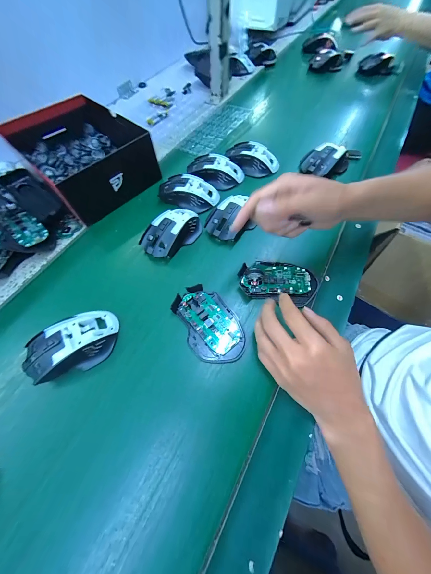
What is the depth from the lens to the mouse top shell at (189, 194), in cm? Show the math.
Edges: (160, 183), (218, 202)
Actual span across the line of sight ≈ 11.5 cm
Apparent span = √((218 - 160)² + (202 - 183)²) = 61 px
Focal length ≈ 220 px
Depth = focal length · actual span / apparent span = 220 · 11.5 / 61 = 41.5 cm
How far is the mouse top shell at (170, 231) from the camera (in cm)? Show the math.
Edges: (144, 252), (198, 215)
Actual span across the line of sight ≈ 11.0 cm
Apparent span = √((198 - 144)² + (252 - 215)²) = 65 px
Depth = focal length · actual span / apparent span = 220 · 11.0 / 65 = 37.2 cm
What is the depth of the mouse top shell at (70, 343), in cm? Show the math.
Edges: (21, 366), (119, 327)
Actual span across the line of sight ≈ 14.0 cm
Apparent span = √((119 - 21)² + (366 - 327)²) = 105 px
Depth = focal length · actual span / apparent span = 220 · 14.0 / 105 = 29.3 cm
